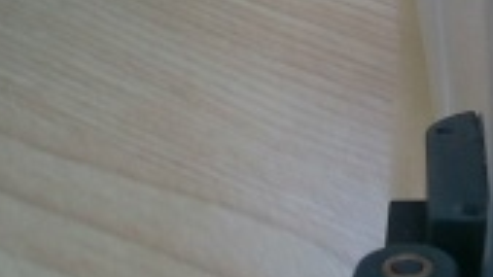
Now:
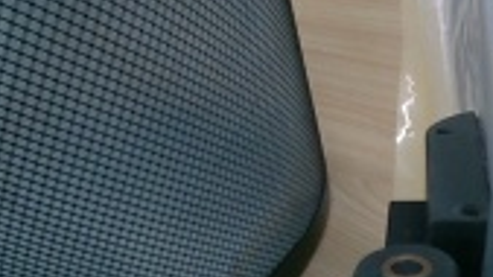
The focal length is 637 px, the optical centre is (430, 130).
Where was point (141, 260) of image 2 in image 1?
out of view
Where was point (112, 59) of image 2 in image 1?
out of view
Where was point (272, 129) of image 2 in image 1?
out of view
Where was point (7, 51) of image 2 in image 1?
out of view
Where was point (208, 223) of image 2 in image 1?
out of view
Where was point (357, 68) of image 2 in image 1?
out of view
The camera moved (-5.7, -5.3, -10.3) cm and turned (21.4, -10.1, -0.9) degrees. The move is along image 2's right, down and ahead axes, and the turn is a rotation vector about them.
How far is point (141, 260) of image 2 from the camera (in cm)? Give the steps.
Same point in image 1: out of view, so can't triangulate
Depth by eye: about 23.9 cm
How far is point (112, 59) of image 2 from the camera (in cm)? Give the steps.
Same point in image 1: out of view, so can't triangulate
Depth by eye: about 19.5 cm
